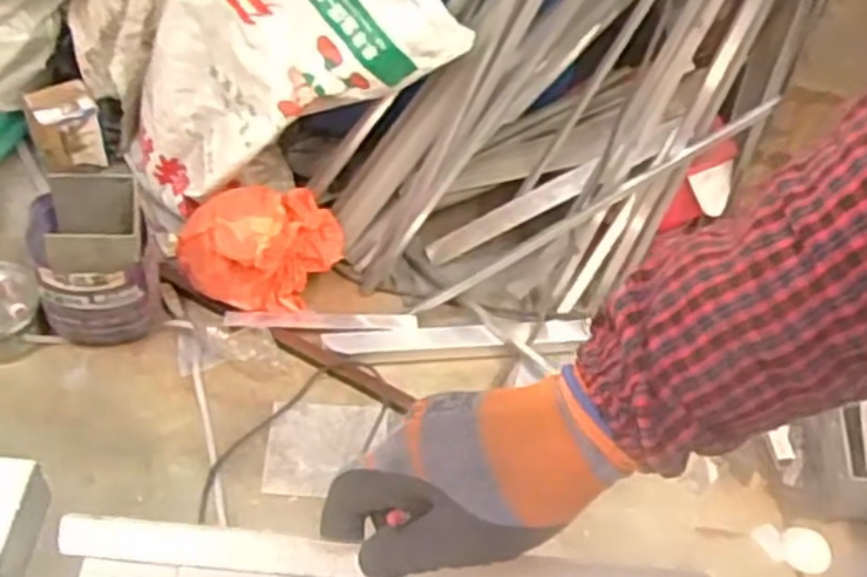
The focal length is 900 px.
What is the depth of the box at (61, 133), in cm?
173.5
